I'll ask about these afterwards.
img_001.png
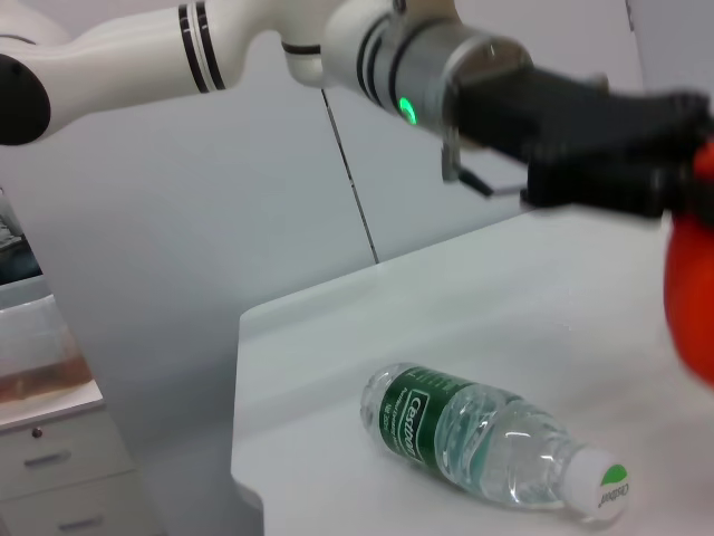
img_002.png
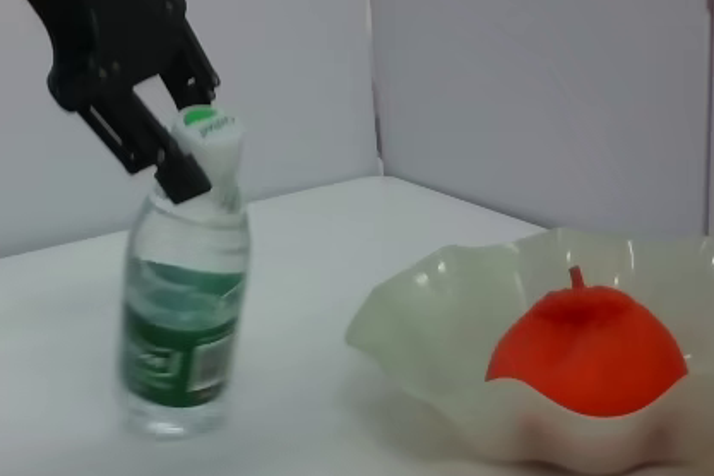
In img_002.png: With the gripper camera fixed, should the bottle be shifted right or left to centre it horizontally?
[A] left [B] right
B
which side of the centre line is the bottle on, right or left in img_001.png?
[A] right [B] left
A
